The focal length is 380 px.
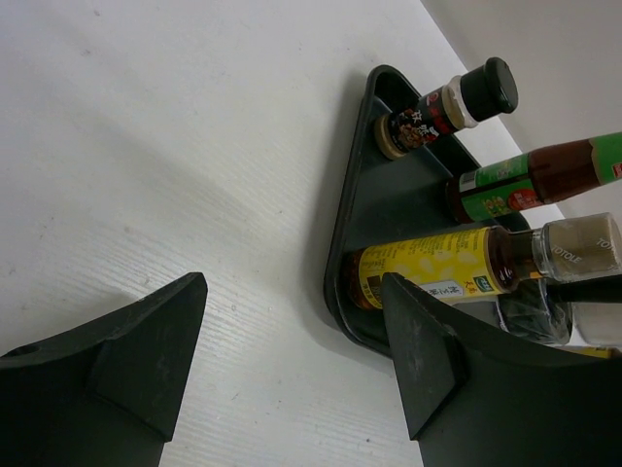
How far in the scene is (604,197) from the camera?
2.246ft

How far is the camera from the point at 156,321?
0.338 ft

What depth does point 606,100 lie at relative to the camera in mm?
529

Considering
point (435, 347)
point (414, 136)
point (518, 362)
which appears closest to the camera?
point (518, 362)

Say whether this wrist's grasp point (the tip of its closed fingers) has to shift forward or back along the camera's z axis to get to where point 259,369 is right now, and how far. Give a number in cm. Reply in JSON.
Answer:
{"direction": "forward", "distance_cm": 5.9}

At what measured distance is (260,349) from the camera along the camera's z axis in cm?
21.2

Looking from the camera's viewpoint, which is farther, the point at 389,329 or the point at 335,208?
the point at 335,208

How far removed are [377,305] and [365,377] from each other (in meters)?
0.052

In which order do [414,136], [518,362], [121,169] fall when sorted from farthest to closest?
[414,136] → [121,169] → [518,362]

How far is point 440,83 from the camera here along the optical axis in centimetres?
45.0

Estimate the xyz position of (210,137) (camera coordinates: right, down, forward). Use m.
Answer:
(-0.054, -0.058, 0.217)

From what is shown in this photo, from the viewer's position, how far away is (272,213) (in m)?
0.237

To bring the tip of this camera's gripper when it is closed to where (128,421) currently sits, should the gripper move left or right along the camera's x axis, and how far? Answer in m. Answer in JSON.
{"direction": "left", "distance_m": 0.036}

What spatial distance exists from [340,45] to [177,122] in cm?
18.7

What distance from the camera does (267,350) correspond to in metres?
0.215

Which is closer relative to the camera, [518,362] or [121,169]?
[518,362]

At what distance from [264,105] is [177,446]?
0.202 metres

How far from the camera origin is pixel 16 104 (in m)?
0.157

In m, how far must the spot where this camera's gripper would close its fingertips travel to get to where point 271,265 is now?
0.080

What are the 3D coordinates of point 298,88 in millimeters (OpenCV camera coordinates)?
(-4, -110, 277)

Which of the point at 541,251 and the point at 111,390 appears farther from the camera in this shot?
the point at 541,251

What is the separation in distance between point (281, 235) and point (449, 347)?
16.6 centimetres

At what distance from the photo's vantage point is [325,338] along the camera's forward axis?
24.6 cm

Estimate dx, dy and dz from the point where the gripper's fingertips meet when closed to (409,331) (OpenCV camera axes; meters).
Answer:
(0.036, 0.010, -0.039)

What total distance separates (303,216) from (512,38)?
44.1 centimetres

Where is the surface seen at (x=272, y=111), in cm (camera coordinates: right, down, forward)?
(-2.1, -8.6, 25.4)

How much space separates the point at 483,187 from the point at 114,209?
1.068 feet
